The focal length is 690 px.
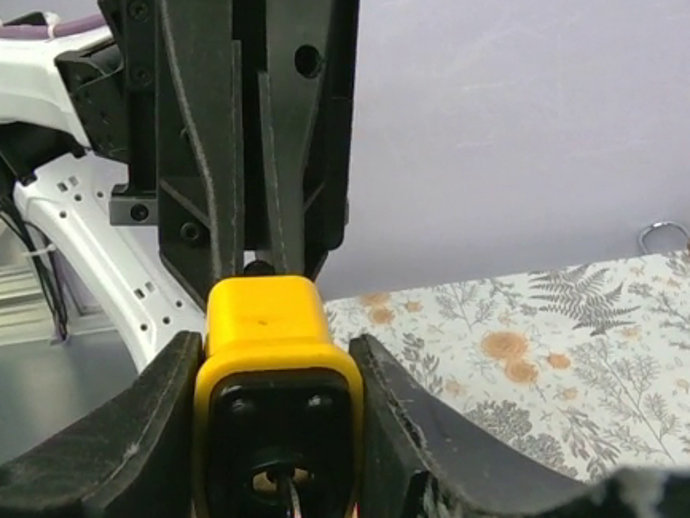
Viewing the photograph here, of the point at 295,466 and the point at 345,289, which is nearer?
the point at 295,466

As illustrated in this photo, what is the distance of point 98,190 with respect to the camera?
0.528 m

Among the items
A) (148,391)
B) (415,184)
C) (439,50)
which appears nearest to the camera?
(148,391)

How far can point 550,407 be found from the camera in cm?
64.4

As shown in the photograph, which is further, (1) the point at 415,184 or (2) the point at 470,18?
(1) the point at 415,184

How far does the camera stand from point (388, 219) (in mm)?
842

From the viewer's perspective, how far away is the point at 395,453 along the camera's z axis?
8.6 centimetres

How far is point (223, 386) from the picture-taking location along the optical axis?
0.108 meters

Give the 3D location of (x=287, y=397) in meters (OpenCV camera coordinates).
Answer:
(-0.009, 0.022, 0.109)

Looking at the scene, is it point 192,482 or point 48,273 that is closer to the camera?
point 192,482

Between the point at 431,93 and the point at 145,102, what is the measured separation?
58.4 centimetres

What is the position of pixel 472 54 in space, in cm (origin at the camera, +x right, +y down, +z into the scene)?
(13.1, -21.3, 73.5)

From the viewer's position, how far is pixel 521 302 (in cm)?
77.5

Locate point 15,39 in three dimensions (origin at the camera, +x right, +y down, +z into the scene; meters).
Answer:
(-0.212, -0.142, 0.425)

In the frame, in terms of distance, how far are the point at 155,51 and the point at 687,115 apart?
0.728 metres

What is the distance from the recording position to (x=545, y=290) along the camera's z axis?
0.783 meters

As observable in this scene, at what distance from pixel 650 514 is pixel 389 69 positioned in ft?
2.420

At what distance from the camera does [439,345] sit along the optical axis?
0.734 m

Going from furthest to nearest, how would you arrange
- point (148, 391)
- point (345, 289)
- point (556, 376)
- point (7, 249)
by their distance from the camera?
point (7, 249) → point (345, 289) → point (556, 376) → point (148, 391)

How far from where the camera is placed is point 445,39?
72.4cm

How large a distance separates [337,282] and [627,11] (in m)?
0.442

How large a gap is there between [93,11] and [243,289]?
2.110ft
